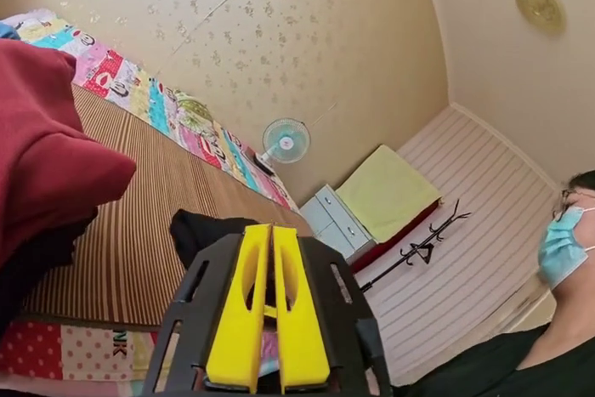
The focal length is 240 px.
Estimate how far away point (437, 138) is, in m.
3.010
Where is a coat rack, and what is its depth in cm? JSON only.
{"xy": [425, 251], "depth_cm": 268.6}
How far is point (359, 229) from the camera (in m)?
2.848
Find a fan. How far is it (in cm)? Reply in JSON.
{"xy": [284, 140], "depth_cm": 207.5}
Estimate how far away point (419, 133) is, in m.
3.195
